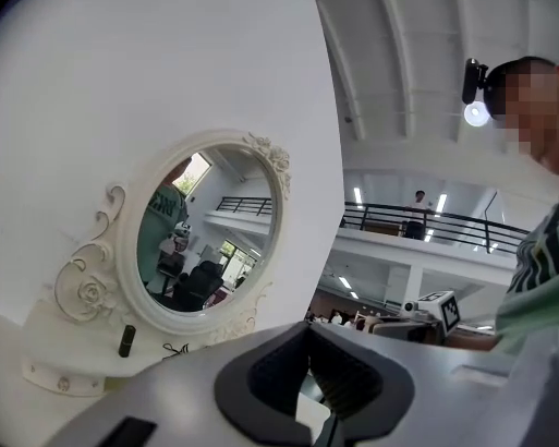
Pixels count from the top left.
Which of the spot at pixel 225,107 and the spot at pixel 392,159 is the camera farther from? The spot at pixel 392,159
Which of the spot at pixel 365,222 and the spot at pixel 328,104 is the camera farther from? The spot at pixel 365,222
Which of the spot at pixel 420,361 and the spot at pixel 296,300 is the camera farther from? The spot at pixel 296,300
Determine the distance from the spot at pixel 365,222 to the spot at pixel 225,107. (in centimeters) 346.3cm
How far is the spot at pixel 263,205 from me, looking through this camera in centimeters? 65.9cm
